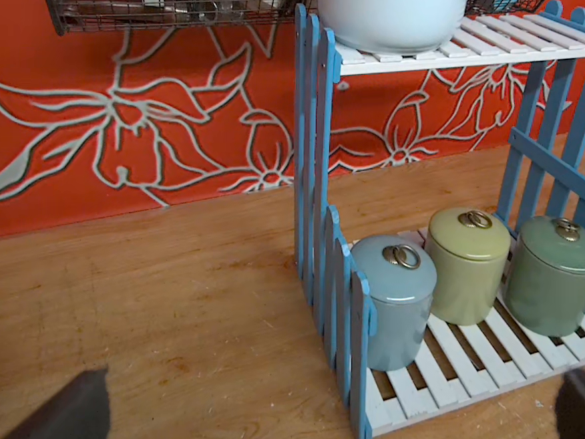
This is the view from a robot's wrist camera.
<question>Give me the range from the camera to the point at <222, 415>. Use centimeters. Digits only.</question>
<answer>42.4</answer>
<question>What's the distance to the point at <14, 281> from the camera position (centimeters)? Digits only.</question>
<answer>54.0</answer>
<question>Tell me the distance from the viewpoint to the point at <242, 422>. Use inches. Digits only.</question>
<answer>16.5</answer>
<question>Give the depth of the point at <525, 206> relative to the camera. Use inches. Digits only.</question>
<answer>21.6</answer>
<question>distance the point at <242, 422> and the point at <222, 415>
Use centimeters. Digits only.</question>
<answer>1.8</answer>
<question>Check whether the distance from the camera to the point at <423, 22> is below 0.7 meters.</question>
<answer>yes</answer>
